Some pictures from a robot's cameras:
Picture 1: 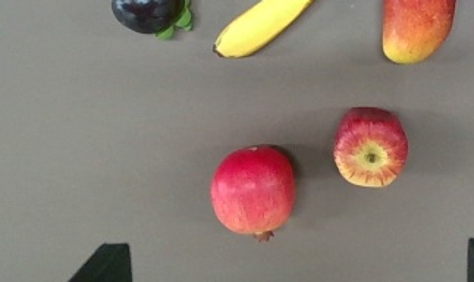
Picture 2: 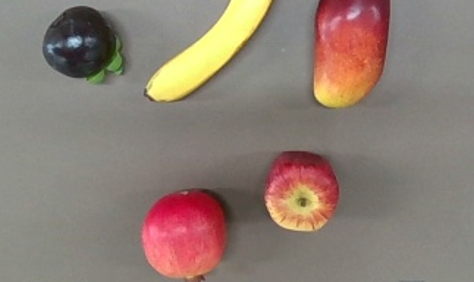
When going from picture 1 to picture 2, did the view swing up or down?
Up.
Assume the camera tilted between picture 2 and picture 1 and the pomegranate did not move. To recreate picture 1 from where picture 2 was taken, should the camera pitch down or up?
Down.
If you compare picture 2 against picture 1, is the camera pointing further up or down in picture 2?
Up.
